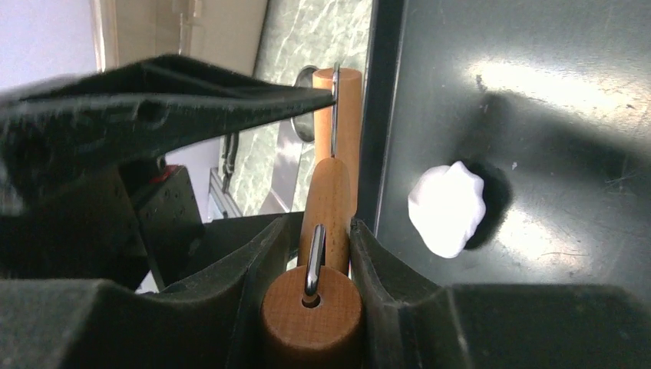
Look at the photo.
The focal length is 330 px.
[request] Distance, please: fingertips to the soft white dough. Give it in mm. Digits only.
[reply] 123
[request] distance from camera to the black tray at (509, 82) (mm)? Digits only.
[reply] 216
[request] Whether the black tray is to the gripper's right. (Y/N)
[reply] Y
